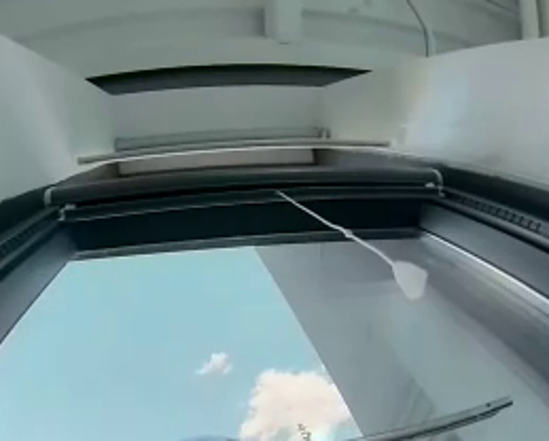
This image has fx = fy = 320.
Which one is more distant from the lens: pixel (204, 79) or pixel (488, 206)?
Farther: pixel (204, 79)
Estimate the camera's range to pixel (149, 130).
112.3 cm from the camera.
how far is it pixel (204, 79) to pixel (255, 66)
My estimate is 21.1 cm.
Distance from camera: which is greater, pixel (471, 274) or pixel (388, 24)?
Pixel (388, 24), by depth.
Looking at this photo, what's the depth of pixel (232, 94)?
The depth is 119.1 cm.
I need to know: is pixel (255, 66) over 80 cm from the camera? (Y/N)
Y.
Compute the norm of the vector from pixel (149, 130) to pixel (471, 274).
Around 107.2 cm, point to point.
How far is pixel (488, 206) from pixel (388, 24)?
My estimate is 148.5 cm.
